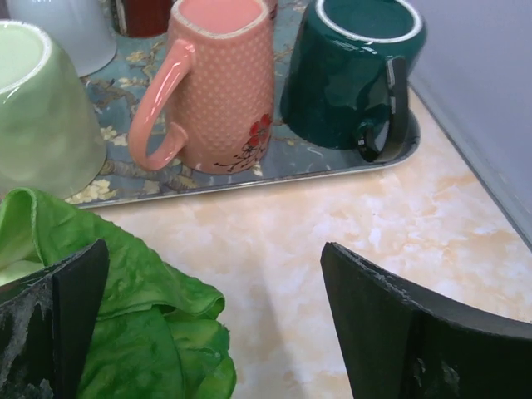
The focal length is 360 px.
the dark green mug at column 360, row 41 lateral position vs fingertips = Right by 3.4 inches.
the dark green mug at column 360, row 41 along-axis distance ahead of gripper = 5.3 inches.
